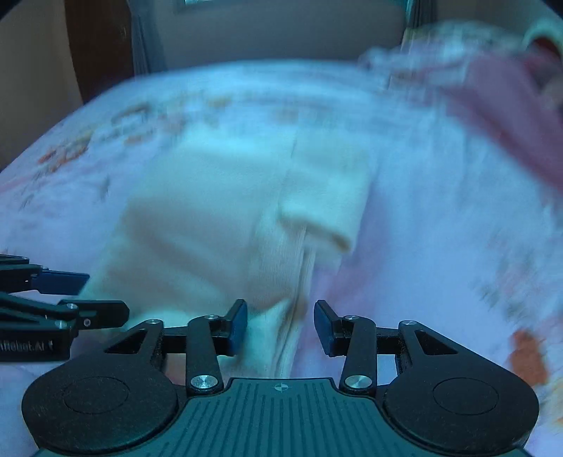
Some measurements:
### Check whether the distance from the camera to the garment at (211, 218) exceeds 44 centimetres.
no

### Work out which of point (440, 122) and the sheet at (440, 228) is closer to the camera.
The nearer one is the sheet at (440, 228).

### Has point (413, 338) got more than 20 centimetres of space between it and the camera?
no

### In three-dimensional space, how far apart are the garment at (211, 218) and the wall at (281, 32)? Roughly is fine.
Looks like 174 centimetres.

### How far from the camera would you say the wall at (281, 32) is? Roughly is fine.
Approximately 130 centimetres.

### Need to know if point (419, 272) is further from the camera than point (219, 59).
no

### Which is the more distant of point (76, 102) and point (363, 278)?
Point (76, 102) is the farther one.

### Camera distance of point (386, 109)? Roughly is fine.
It's roughly 43 centimetres from the lens.

